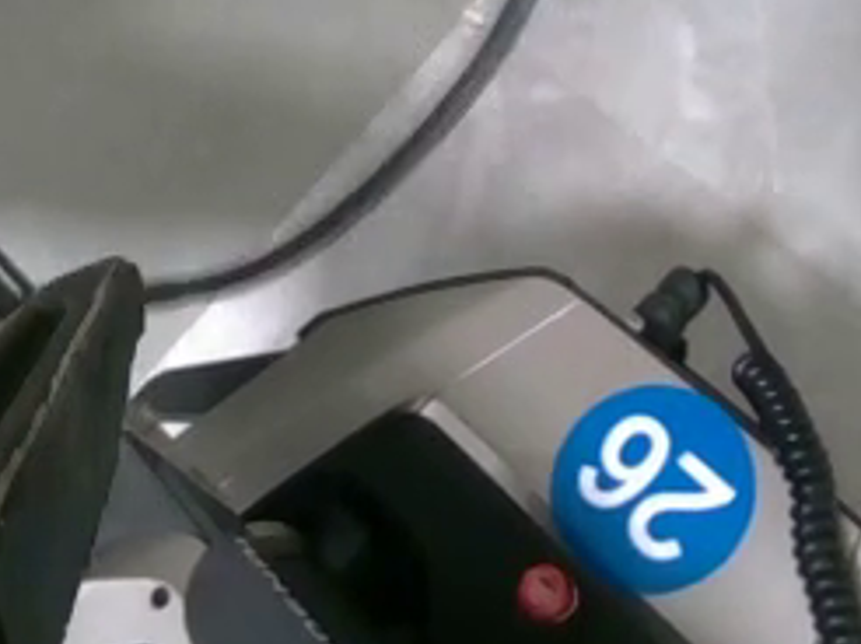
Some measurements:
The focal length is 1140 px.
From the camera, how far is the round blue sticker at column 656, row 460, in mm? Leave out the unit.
533
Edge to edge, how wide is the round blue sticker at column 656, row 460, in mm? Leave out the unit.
94
